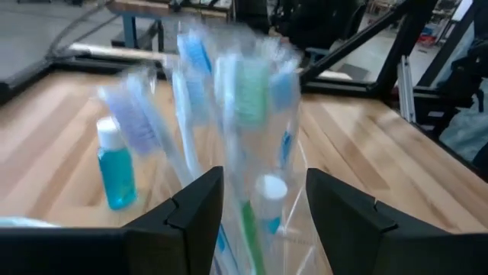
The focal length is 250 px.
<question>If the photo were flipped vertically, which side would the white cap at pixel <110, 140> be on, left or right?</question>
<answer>left</answer>
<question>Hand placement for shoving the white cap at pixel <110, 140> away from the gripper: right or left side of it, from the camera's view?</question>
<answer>right</answer>
